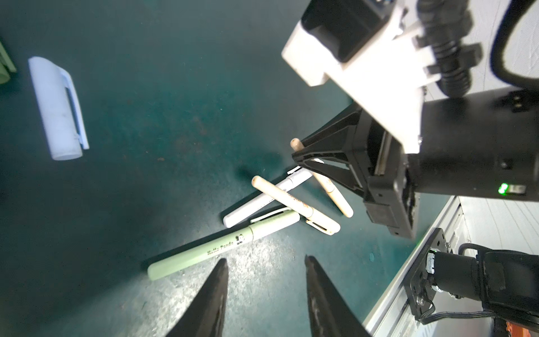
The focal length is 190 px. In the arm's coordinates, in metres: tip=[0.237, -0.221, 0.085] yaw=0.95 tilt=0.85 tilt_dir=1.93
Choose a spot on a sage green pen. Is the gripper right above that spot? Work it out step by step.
Sage green pen: at (203, 251)
Where the gripper would land: (216, 246)
Offset right in the picture ≈ -0.010 m
Offset up in the picture ≈ -0.003 m
Picture right, in the arm's axes = (cos(yaw), sin(yaw)) = (cos(0.95), sin(0.95)) = (0.582, 0.813)
Picture up, in the arm's axes = (-sin(yaw), cos(yaw)) = (-0.813, 0.582)
Move = offset right · picture right + offset up · picture up = -0.010 · (0.582, 0.813) + (-0.003) · (-0.813, 0.582) = (-0.003, -0.010) m
Target = tip + move = (0.237, -0.221) + (-0.003, -0.010) = (0.234, -0.231) m
Length of the move = √((-0.003)² + (-0.010)²) = 0.010 m
Lined up (within 0.02 m)? 0.010 < 0.02, so yes
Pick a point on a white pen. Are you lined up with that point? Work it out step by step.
White pen: at (262, 201)
Where the gripper would land: (216, 246)
Offset right in the picture ≈ 0.043 m
Offset up in the picture ≈ 0.033 m
Picture right, in the arm's axes = (cos(yaw), sin(yaw)) = (cos(0.95), sin(0.95)) = (0.582, 0.813)
Picture up, in the arm's axes = (-sin(yaw), cos(yaw)) = (-0.813, 0.582)
Move = offset right · picture right + offset up · picture up = 0.043 · (0.582, 0.813) + 0.033 · (-0.813, 0.582) = (-0.002, 0.054) m
Target = tip + move = (0.237, -0.221) + (-0.002, 0.054) = (0.235, -0.167) m
Length of the move = √((-0.002)² + 0.054²) = 0.054 m
Lined up (within 0.02 m)? 0.054 ≥ 0.02, so no
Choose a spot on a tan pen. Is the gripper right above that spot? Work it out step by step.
Tan pen: at (294, 204)
Where the gripper would land: (216, 246)
Offset right in the picture ≈ 0.074 m
Offset up in the picture ≈ 0.031 m
Picture right, in the arm's axes = (cos(yaw), sin(yaw)) = (cos(0.95), sin(0.95)) = (0.582, 0.813)
Picture up, in the arm's axes = (-sin(yaw), cos(yaw)) = (-0.813, 0.582)
Move = offset right · picture right + offset up · picture up = 0.074 · (0.582, 0.813) + 0.031 · (-0.813, 0.582) = (0.018, 0.078) m
Target = tip + move = (0.237, -0.221) + (0.018, 0.078) = (0.255, -0.143) m
Length of the move = √(0.018² + 0.078²) = 0.080 m
Lined up (within 0.02 m)? 0.080 ≥ 0.02, so no
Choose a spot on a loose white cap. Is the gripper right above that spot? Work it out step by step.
Loose white cap: at (58, 107)
Where the gripper would land: (216, 246)
Offset right in the picture ≈ -0.103 m
Offset up in the picture ≈ 0.084 m
Picture right, in the arm's axes = (cos(yaw), sin(yaw)) = (cos(0.95), sin(0.95)) = (0.582, 0.813)
Picture up, in the arm's axes = (-sin(yaw), cos(yaw)) = (-0.813, 0.582)
Move = offset right · picture right + offset up · picture up = -0.103 · (0.582, 0.813) + 0.084 · (-0.813, 0.582) = (-0.128, -0.035) m
Target = tip + move = (0.237, -0.221) + (-0.128, -0.035) = (0.109, -0.256) m
Length of the move = √((-0.128)² + (-0.035)²) = 0.133 m
Lined up (within 0.02 m)? 0.133 ≥ 0.02, so no
